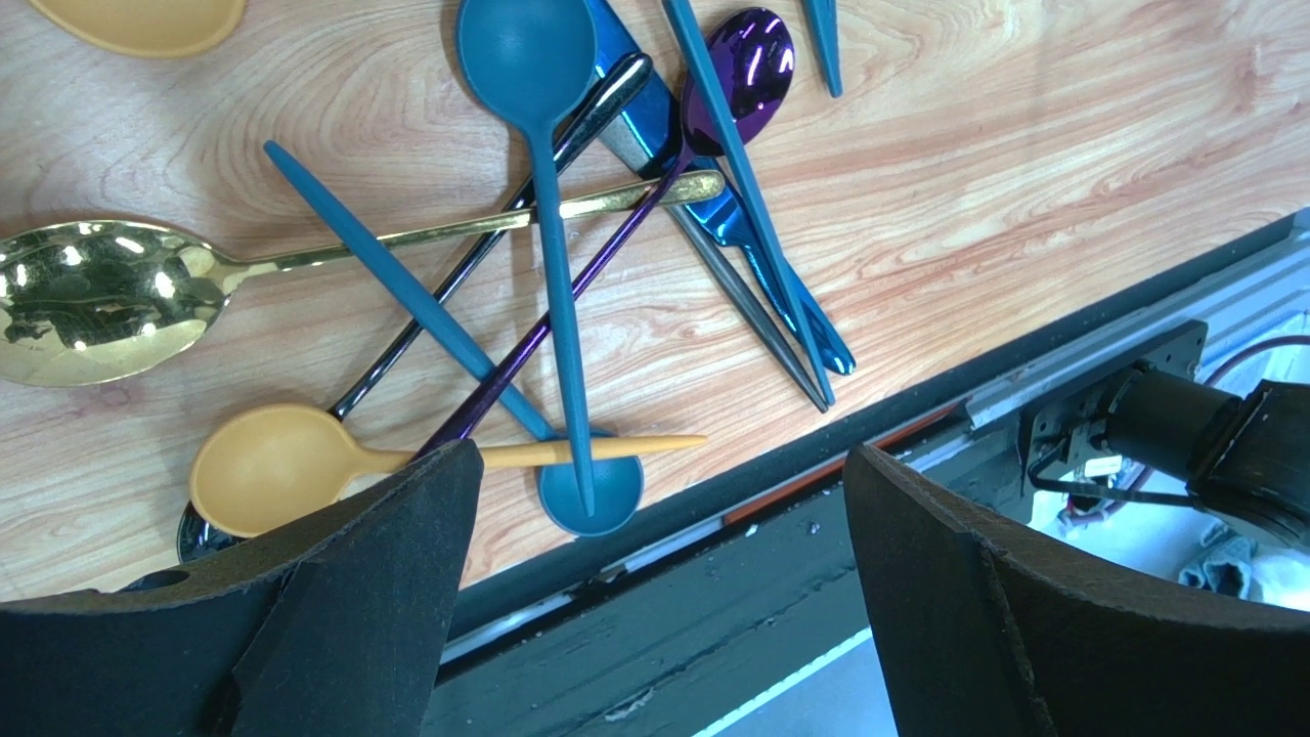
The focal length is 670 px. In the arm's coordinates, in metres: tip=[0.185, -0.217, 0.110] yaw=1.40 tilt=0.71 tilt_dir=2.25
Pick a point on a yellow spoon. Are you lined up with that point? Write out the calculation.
Yellow spoon: pixel (279, 462)
Going straight down, the gripper lands at: (531, 346)
Offset right in the picture ≈ -0.079 m
Offset up in the picture ≈ -0.025 m
Picture right, in the arm's axes = (cos(yaw), sin(yaw)) = (cos(1.40), sin(1.40)) = (0.170, 0.985)
Picture up, in the arm's axes = (-sin(yaw), cos(yaw)) = (-0.985, 0.170)
Move = offset right × picture right + offset up × picture up = -0.079 × (0.170, 0.985) + (-0.025) × (-0.985, 0.170) = (0.011, -0.082) m
Goal = tip + move = (0.185, -0.217) + (0.011, -0.082) = (0.196, -0.299) m
Length of the move = √(0.011² + (-0.082)²) = 0.083 m
Lined up (within 0.02 m)? 0.083 ≥ 0.02, so no
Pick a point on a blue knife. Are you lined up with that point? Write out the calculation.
Blue knife: pixel (648, 121)
Going straight down, the gripper lands at: (531, 346)
Offset right in the picture ≈ 0.049 m
Offset up in the picture ≈ 0.071 m
Picture right, in the arm's axes = (cos(yaw), sin(yaw)) = (cos(1.40), sin(1.40)) = (0.170, 0.985)
Picture up, in the arm's axes = (-sin(yaw), cos(yaw)) = (-0.985, 0.170)
Move = offset right × picture right + offset up × picture up = 0.049 × (0.170, 0.985) + 0.071 × (-0.985, 0.170) = (-0.062, 0.060) m
Goal = tip + move = (0.185, -0.217) + (-0.062, 0.060) = (0.123, -0.157) m
Length of the move = √((-0.062)² + 0.060²) = 0.086 m
Lined up (within 0.02 m)? 0.086 ≥ 0.02, so no
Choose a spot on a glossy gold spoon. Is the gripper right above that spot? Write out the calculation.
Glossy gold spoon: pixel (116, 285)
Going straight down, the gripper lands at: (531, 346)
Offset right in the picture ≈ -0.103 m
Offset up in the picture ≈ 0.034 m
Picture right, in the arm's axes = (cos(yaw), sin(yaw)) = (cos(1.40), sin(1.40)) = (0.170, 0.985)
Picture up, in the arm's axes = (-sin(yaw), cos(yaw)) = (-0.985, 0.170)
Move = offset right × picture right + offset up × picture up = -0.103 × (0.170, 0.985) + 0.034 × (-0.985, 0.170) = (-0.051, -0.096) m
Goal = tip + move = (0.185, -0.217) + (-0.051, -0.096) = (0.134, -0.313) m
Length of the move = √((-0.051)² + (-0.096)²) = 0.109 m
Lined up (within 0.02 m)? 0.109 ≥ 0.02, so no
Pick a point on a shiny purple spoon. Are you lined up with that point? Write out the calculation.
Shiny purple spoon: pixel (752, 37)
Going straight down, the gripper lands at: (531, 346)
Offset right in the picture ≈ 0.081 m
Offset up in the picture ≈ 0.098 m
Picture right, in the arm's axes = (cos(yaw), sin(yaw)) = (cos(1.40), sin(1.40)) = (0.170, 0.985)
Picture up, in the arm's axes = (-sin(yaw), cos(yaw)) = (-0.985, 0.170)
Move = offset right × picture right + offset up × picture up = 0.081 × (0.170, 0.985) + 0.098 × (-0.985, 0.170) = (-0.083, 0.096) m
Goal = tip + move = (0.185, -0.217) + (-0.083, 0.096) = (0.102, -0.121) m
Length of the move = √((-0.083)² + 0.096²) = 0.127 m
Lined up (within 0.02 m)? 0.127 ≥ 0.02, so no
